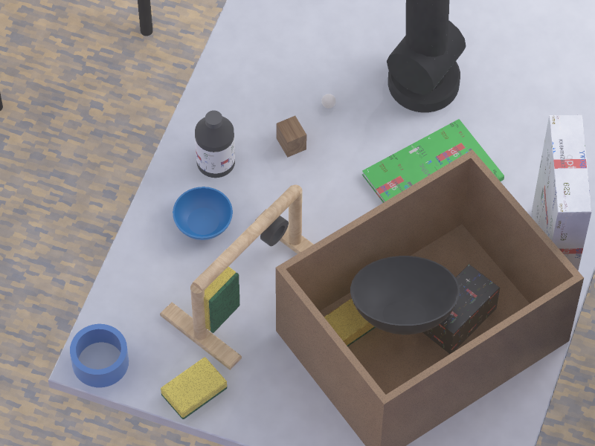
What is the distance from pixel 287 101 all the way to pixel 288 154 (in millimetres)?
120

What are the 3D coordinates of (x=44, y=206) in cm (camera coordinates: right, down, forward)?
(-53.6, -3.6, 473.8)

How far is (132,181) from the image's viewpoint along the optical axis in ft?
15.65

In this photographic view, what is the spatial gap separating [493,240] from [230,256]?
1.555 ft

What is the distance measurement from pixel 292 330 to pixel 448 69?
1.926 ft

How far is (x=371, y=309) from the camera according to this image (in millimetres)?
3730

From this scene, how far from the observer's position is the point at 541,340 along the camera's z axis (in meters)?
3.72

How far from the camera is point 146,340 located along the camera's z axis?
3799 millimetres

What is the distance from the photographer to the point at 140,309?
150.77 inches

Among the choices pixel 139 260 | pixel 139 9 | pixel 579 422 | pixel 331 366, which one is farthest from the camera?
pixel 139 9

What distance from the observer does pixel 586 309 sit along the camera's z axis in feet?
15.15

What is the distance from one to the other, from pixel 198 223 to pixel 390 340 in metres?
0.40

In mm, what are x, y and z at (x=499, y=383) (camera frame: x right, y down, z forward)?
(339, 269, 3747)

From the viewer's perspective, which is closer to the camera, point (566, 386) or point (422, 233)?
point (422, 233)

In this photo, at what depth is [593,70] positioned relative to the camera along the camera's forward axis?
4088 millimetres

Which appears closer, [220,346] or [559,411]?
[220,346]

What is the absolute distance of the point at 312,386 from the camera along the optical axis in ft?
12.32
